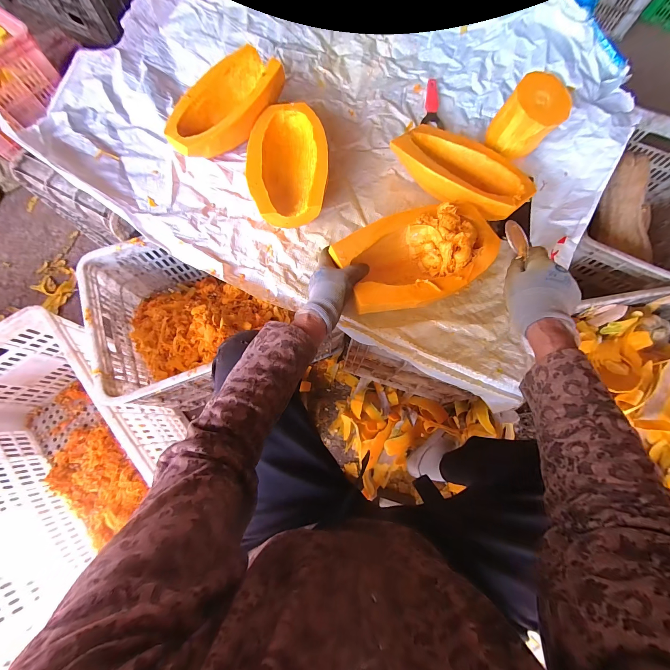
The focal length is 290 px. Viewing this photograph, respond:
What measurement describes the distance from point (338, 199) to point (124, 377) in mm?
590

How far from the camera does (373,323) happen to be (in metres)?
0.507

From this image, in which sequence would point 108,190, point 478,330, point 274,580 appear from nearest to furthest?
point 274,580 → point 478,330 → point 108,190

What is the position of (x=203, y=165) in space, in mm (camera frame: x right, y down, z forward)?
(-280, -361, 608)

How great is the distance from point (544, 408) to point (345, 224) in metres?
0.453

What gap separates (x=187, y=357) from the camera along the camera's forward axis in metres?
0.680

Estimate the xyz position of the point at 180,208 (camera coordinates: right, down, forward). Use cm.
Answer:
(-31.6, -26.0, 58.6)

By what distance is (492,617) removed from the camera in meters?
0.232

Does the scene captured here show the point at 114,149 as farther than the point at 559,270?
Yes

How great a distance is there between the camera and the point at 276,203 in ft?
1.792

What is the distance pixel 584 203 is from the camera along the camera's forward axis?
58.4cm

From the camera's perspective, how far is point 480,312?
530 millimetres

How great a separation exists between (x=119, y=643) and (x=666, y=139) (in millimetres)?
1461

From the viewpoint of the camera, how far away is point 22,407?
0.740 meters

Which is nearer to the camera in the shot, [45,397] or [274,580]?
[274,580]

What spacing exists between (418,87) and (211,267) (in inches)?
25.81

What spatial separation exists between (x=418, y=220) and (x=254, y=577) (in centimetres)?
49.4

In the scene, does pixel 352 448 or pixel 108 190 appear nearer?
pixel 108 190

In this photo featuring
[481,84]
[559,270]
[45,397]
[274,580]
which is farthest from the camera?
[45,397]

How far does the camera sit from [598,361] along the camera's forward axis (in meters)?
0.645

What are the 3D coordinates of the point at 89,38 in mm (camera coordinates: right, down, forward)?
(-1115, -1347, 1300)

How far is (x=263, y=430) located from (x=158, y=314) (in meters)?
0.555

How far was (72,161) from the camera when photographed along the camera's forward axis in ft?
2.002
